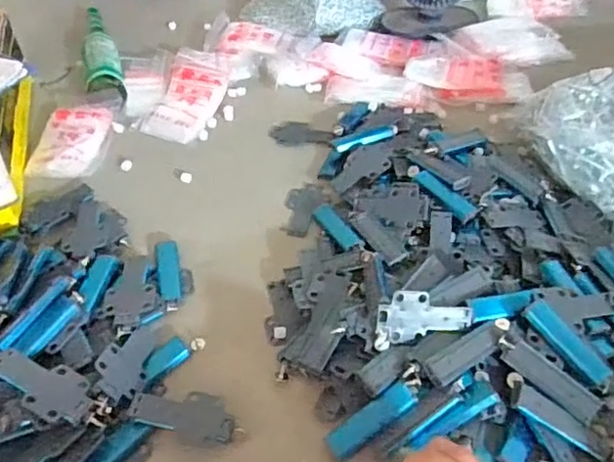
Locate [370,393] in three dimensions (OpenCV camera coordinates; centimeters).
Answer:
(4.8, 12.4, 45.4)

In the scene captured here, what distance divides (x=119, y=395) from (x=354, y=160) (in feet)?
1.133

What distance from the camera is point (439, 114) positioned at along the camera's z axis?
74.2 centimetres

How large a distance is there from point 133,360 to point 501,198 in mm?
389

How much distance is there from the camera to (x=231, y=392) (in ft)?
1.605

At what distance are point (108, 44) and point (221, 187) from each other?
11.40 inches

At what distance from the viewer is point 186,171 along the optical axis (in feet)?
2.222

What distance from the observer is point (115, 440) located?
445mm

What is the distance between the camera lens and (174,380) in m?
0.497

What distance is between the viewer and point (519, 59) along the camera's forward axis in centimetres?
82.3

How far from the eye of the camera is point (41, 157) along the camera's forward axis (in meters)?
0.676

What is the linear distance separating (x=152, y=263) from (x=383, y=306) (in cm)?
23.3

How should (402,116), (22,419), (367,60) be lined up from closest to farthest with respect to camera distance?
(22,419) < (402,116) < (367,60)

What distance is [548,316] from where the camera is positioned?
18.82 inches

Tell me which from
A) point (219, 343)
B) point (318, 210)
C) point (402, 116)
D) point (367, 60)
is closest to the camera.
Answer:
point (219, 343)

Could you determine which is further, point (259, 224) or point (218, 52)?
point (218, 52)

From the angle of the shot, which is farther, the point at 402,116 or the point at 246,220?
the point at 402,116

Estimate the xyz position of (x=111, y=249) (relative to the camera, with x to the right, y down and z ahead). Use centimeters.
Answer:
(-19.2, 1.8, 58.5)

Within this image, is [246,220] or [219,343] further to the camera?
[246,220]

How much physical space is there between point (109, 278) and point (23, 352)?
107 millimetres

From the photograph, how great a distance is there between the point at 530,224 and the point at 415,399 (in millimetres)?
241

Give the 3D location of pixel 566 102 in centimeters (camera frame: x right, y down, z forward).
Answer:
(27.9, -13.8, 63.8)

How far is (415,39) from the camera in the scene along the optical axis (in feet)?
2.783
